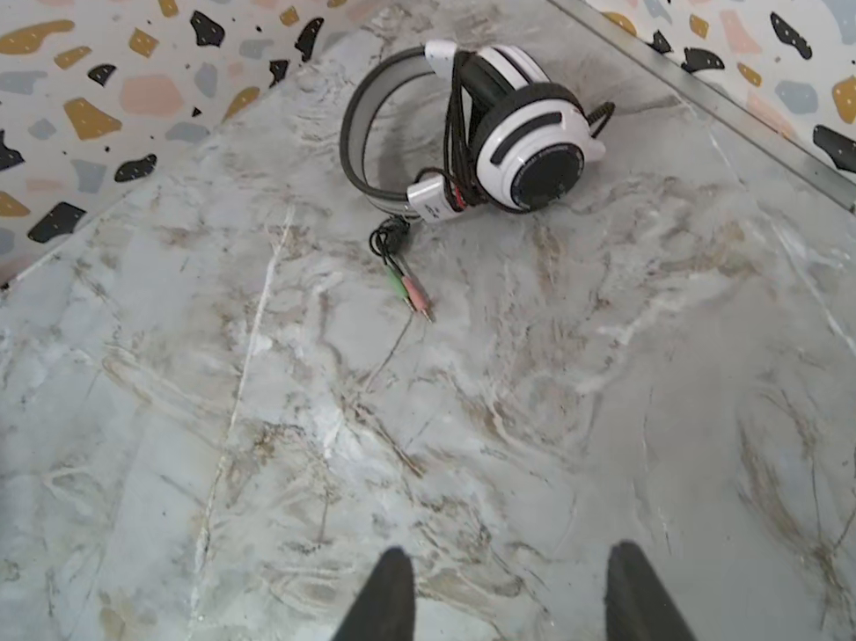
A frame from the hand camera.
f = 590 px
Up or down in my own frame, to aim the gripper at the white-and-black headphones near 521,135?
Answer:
down
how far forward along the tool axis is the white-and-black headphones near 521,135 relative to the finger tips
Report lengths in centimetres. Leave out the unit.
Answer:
36.9
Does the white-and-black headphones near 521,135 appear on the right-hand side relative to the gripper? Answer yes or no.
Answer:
yes
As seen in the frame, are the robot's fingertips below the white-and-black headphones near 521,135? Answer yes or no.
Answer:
yes
